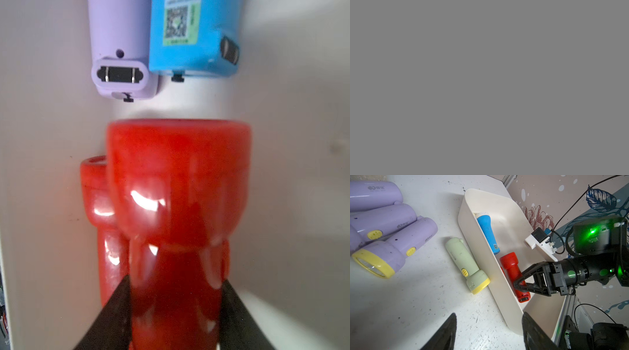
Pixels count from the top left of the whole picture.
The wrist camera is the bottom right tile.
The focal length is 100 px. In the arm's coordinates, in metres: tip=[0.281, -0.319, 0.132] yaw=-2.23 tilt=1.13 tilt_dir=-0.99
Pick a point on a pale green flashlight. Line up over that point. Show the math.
Pale green flashlight: pixel (464, 264)
Where the gripper would land: (452, 320)
Gap right in the image ≈ -0.003 m
Gap up in the image ≈ 0.092 m
Image right, in the arm's axes = (cos(yaw), sin(yaw)) = (cos(-2.23), sin(-2.23)) = (-0.612, -0.790)
Image up, in the arm's axes = (-sin(yaw), cos(yaw)) = (0.790, -0.612)
Move = gap right · image right + gap up · image up = -0.003 · (-0.612, -0.790) + 0.092 · (0.790, -0.612) = (0.075, -0.054) m
New position = tip + move = (0.281, -0.319) + (0.075, -0.054) = (0.356, -0.373) m
Distance to move = √(0.075² + (-0.054)²) = 0.092 m
Lined up before the move (within 0.02 m)? 0.092 ≥ 0.02, so no
